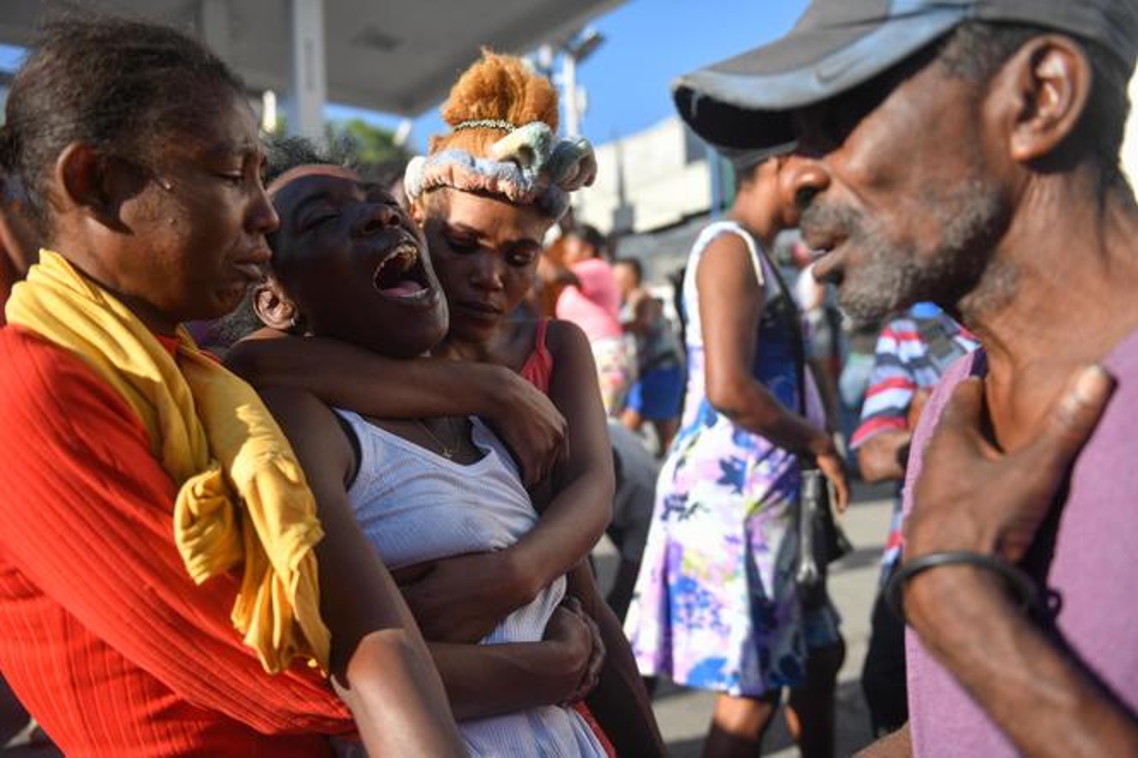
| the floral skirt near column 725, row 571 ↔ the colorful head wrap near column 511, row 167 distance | 1.02 meters |
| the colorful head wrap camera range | 1.99 meters |
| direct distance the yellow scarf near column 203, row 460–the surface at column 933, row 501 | 0.70 meters |
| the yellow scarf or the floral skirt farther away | The floral skirt |
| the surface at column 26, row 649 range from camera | 1.55 meters |
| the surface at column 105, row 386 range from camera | 1.49 meters |
